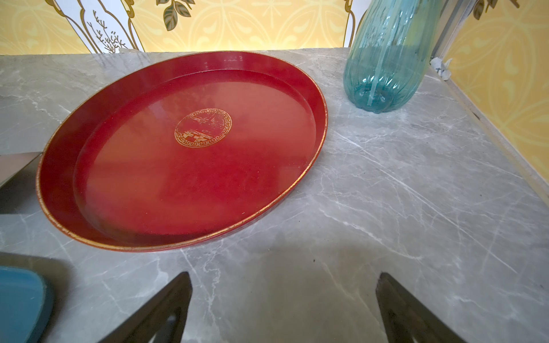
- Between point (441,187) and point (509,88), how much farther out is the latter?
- 79 mm.
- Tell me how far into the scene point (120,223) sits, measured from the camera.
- 173 mm.
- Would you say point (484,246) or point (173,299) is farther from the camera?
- Point (484,246).
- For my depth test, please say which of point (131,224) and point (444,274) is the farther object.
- Point (131,224).
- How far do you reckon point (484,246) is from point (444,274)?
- 48 mm.
